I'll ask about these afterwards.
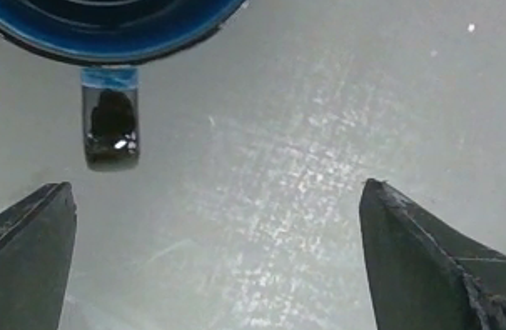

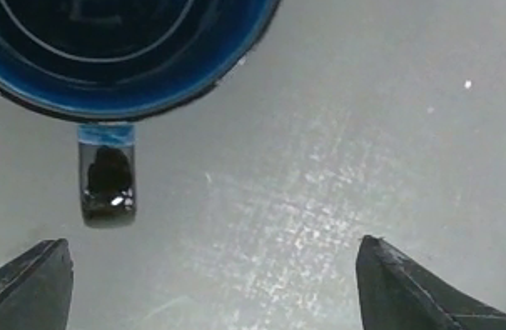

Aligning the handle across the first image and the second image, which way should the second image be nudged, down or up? up
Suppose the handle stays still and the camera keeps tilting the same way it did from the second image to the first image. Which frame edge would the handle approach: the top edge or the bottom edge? the top edge
